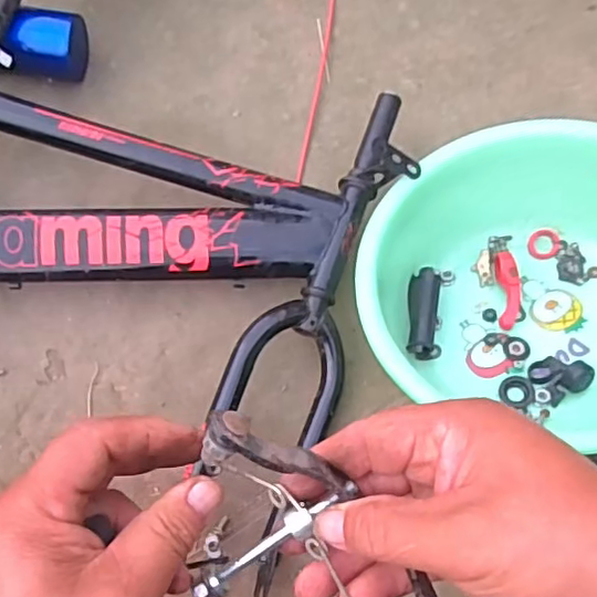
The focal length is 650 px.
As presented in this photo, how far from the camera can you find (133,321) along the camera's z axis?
2.462ft

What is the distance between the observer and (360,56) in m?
0.88

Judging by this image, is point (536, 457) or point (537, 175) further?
point (537, 175)

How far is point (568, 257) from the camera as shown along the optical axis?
79.4 centimetres

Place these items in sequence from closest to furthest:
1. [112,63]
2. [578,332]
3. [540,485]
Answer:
1. [540,485]
2. [578,332]
3. [112,63]

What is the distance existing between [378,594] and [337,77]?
2.391ft

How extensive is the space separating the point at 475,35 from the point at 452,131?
13.2 centimetres

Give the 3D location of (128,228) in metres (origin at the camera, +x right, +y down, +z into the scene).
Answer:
(-0.181, -0.068, 0.705)

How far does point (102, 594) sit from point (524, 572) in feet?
0.47

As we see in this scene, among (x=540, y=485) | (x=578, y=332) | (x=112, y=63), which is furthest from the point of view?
(x=112, y=63)

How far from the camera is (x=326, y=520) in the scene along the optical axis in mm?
248

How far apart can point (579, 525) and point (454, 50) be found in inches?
31.12

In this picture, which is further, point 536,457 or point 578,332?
point 578,332

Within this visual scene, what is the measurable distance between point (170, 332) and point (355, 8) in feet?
1.54

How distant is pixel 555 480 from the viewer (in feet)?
0.71

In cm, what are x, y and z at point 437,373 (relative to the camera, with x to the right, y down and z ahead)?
(15.4, 9.1, 74.8)

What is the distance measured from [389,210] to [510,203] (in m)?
0.18

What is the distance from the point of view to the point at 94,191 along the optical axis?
30.90 inches

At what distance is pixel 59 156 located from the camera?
793 millimetres

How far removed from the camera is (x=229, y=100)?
848 millimetres

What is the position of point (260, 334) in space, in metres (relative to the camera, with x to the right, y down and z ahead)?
(-0.042, 0.043, 0.687)

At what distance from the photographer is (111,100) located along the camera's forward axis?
828mm

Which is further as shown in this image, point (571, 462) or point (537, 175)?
point (537, 175)
